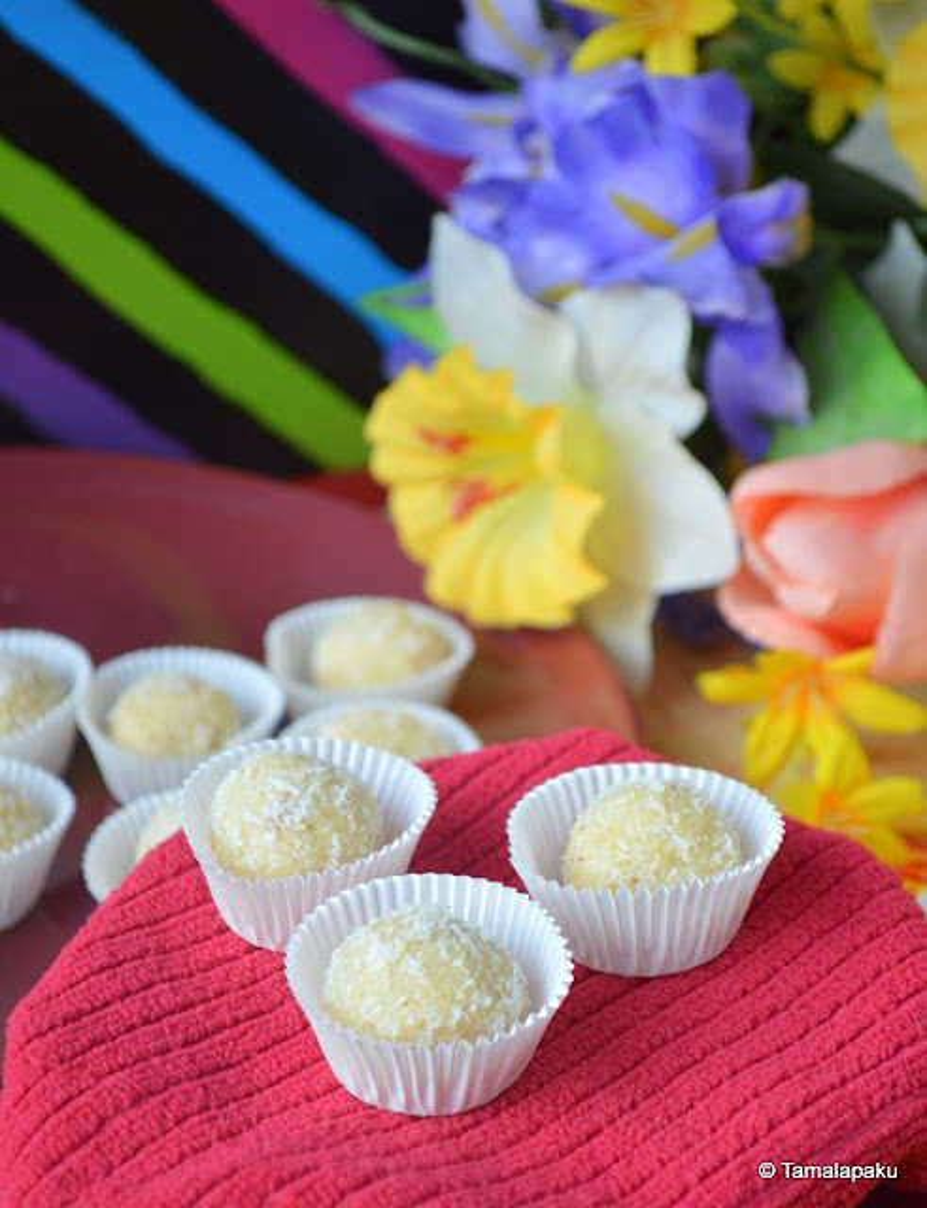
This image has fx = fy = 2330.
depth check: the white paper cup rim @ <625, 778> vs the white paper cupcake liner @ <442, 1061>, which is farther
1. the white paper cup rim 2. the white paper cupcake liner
1. the white paper cup rim
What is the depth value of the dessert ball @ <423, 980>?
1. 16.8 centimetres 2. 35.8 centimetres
2. 35.8 centimetres
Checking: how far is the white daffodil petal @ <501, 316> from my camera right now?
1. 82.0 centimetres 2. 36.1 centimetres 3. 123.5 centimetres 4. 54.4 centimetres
4. 54.4 centimetres
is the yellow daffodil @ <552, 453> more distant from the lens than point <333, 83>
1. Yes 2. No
2. No
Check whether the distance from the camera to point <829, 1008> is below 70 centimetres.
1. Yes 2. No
1. Yes
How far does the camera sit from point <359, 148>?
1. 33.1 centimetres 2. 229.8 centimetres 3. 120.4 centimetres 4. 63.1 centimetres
4. 63.1 centimetres
